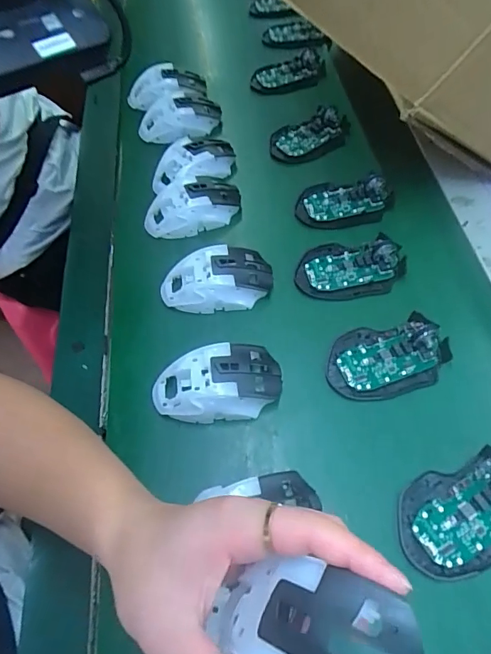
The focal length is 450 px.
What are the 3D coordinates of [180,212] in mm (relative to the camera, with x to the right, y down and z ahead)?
(-76, -134, 527)

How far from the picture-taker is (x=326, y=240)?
52.1 cm

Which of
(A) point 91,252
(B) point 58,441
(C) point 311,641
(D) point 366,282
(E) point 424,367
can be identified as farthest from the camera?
(A) point 91,252

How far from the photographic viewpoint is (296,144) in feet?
1.983

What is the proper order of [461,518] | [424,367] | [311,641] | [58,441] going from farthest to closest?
[424,367] > [461,518] > [58,441] > [311,641]

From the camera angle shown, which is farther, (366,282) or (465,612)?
(366,282)

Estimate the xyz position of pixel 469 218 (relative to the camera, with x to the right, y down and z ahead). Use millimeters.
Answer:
(260, -126, 525)

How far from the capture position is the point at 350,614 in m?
0.190

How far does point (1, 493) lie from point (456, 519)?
0.348m

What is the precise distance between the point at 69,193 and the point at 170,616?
603 mm

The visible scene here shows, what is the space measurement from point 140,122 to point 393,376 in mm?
509

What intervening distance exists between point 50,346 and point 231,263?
0.484 metres

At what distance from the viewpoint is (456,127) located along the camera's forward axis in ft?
1.563

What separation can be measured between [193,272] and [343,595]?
344mm

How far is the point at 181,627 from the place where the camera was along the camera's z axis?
8.01 inches

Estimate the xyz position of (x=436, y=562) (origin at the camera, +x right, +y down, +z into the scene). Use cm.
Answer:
(14.3, 17.7, 34.0)

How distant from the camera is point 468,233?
518 mm

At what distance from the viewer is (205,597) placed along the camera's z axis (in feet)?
0.702

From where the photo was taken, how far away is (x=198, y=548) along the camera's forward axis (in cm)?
22.1

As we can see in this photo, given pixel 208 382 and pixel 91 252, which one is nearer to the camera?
pixel 208 382

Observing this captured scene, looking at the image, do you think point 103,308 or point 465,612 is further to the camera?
point 103,308

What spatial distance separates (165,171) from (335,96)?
0.873ft

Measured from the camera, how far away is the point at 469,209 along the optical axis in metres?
0.532
